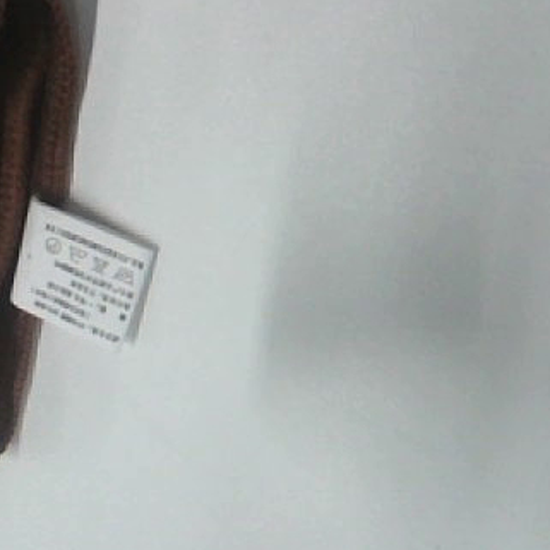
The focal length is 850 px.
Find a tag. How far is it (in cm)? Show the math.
Location: (83, 275)
Endpoints: (21, 252), (143, 302)
Size in the image = √((143 - 21)² + (302 - 252)²) = 132 px
True size ≈ 3.0 cm
Distance from the camera = focal length · true size / size in the image = 850 · 3.0 / 132 = 19.3 cm
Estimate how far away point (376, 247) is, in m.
0.16
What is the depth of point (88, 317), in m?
0.19
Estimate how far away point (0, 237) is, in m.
0.19
